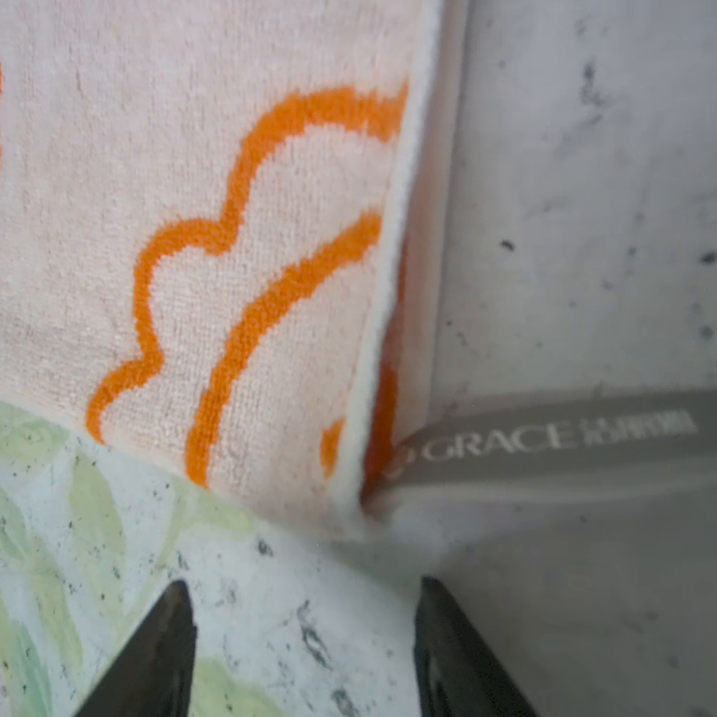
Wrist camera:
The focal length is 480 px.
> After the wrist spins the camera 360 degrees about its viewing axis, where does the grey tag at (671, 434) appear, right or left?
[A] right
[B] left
[A] right
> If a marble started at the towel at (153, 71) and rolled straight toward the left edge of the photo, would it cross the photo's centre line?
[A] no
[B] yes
[A] no
